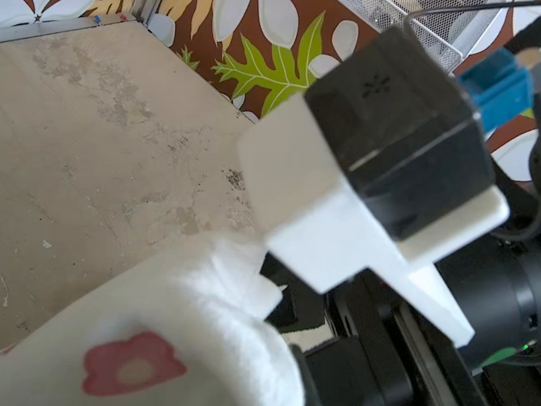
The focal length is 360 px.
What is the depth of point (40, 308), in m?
0.29
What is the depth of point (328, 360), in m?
0.12
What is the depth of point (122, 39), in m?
0.60
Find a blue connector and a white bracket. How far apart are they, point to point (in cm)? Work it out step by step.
Blue connector: at (493, 88), depth ≈ 7.7 cm
White bracket: at (329, 230), depth ≈ 7.0 cm
Difference in the image plane ≈ 4.5 cm
Depth difference = 7.7 - 7.0 = 0.7 cm
Total distance = √(difference in the image plane² + depth difference²) = √(4.5² + 0.7²) = 4.6 cm
